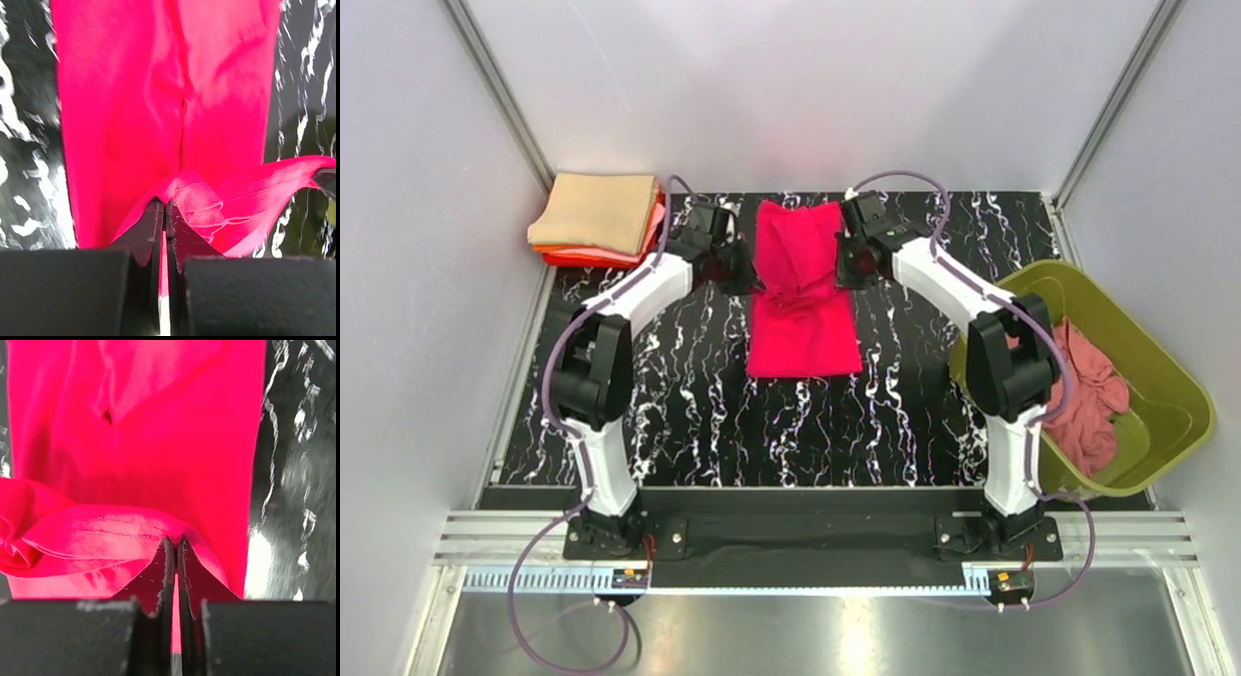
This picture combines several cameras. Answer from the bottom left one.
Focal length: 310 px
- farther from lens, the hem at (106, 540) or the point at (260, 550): point at (260, 550)
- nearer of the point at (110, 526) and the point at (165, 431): point at (110, 526)
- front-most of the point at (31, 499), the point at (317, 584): point at (31, 499)
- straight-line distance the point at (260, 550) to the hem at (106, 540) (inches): 5
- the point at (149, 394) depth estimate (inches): 8
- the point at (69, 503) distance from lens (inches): 9
